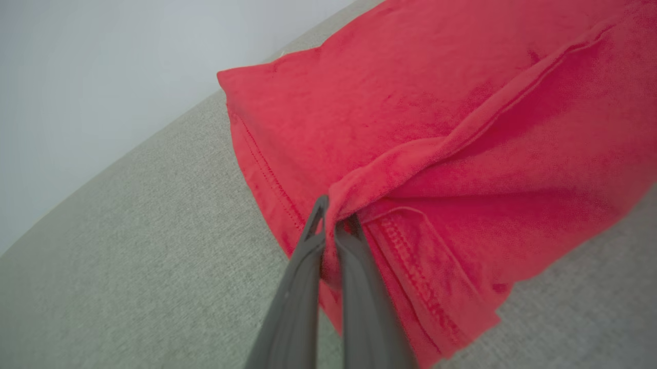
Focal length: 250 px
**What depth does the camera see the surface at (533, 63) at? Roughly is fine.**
15 centimetres

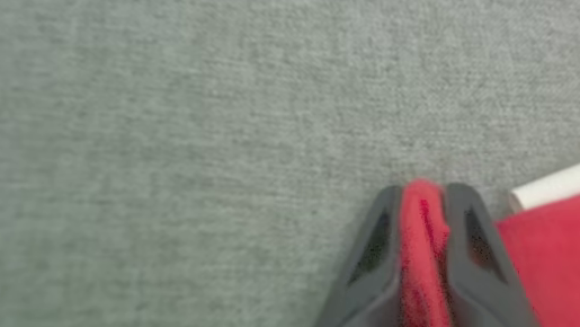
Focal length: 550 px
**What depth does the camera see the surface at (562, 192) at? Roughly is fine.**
10 centimetres

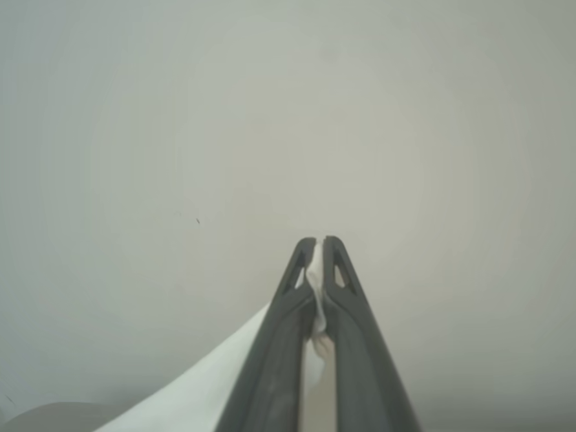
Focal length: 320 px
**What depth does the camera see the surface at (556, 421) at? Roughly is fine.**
36 centimetres

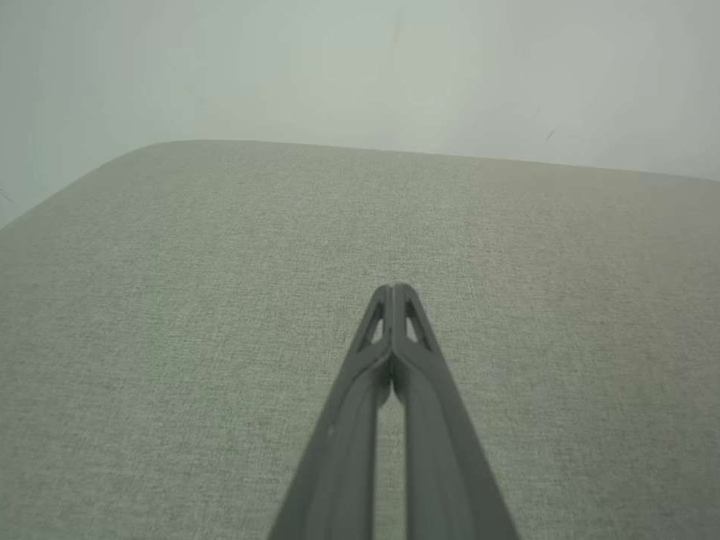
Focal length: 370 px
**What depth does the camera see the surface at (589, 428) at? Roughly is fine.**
17 centimetres

